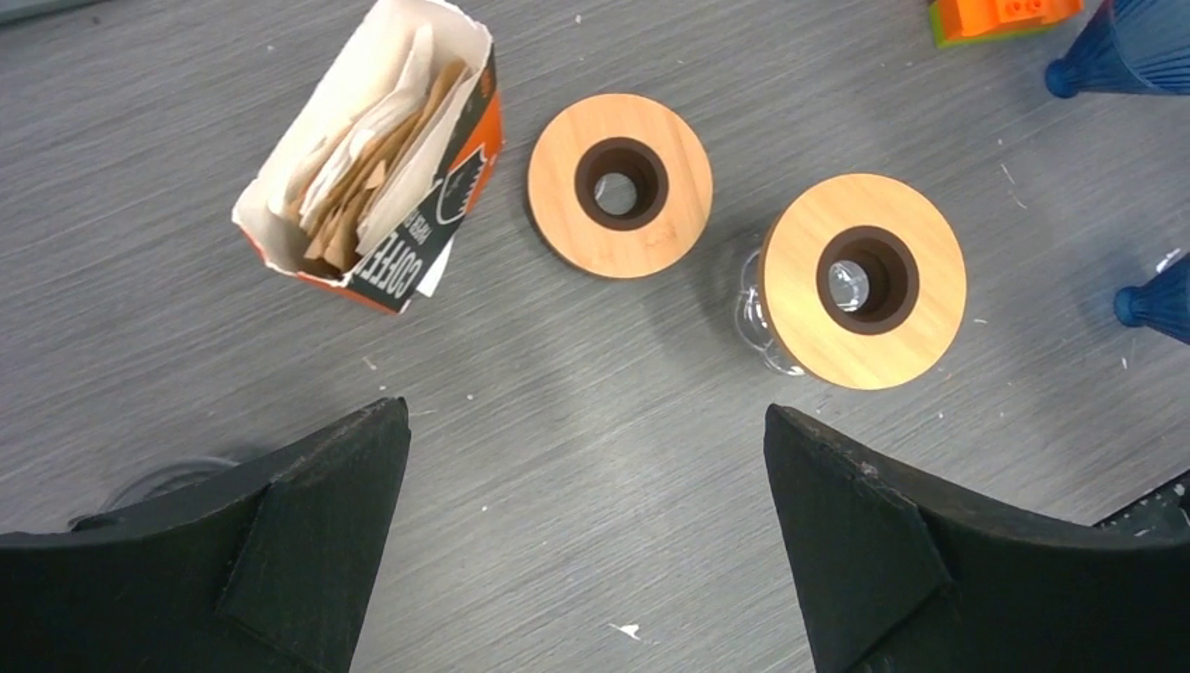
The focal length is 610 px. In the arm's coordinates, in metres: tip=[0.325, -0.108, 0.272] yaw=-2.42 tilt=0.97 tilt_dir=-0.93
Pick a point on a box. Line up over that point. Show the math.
Box: at (439, 181)
Spot straight below the gripper: (545, 400)
Offset right in the image: about -0.057 m
Offset up in the image: about 0.110 m
Image right, in the arm's axes = (cos(yaw), sin(yaw)) = (cos(-2.42), sin(-2.42)) = (-0.751, -0.661)
Image up, in the arm's axes = (-sin(yaw), cos(yaw)) = (0.661, -0.751)
Move = offset right * image right + offset up * image up = -0.057 * (-0.751, -0.661) + 0.110 * (0.661, -0.751) = (0.116, -0.045) m
New position = tip + move = (0.325, -0.108) + (0.116, -0.045) = (0.441, -0.153) m
Length of the move = sqrt(0.116^2 + (-0.045)^2) = 0.124 m
Lined up already (within 0.02 m)? 0.124 >= 0.02, so no
